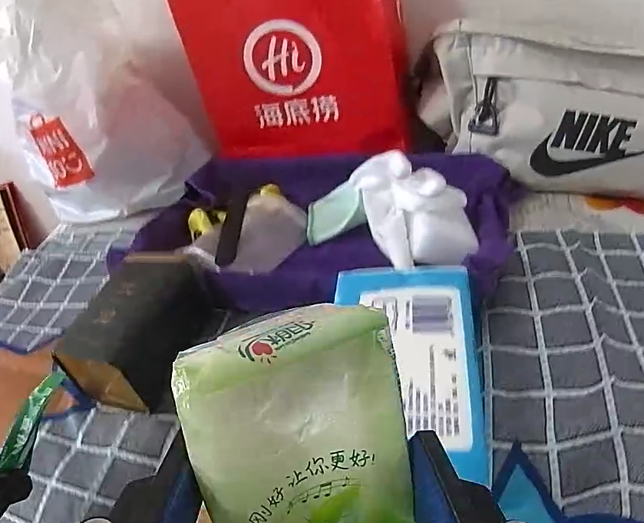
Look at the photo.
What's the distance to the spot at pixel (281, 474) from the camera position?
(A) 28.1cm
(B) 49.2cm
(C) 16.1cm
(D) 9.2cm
D
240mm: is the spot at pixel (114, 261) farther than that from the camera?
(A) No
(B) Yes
B
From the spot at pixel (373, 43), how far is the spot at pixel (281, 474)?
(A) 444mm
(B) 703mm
A
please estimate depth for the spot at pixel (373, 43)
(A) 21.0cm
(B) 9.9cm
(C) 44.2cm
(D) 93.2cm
C
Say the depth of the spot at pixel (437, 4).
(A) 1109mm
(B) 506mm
B
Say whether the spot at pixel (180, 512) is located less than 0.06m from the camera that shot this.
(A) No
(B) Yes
A
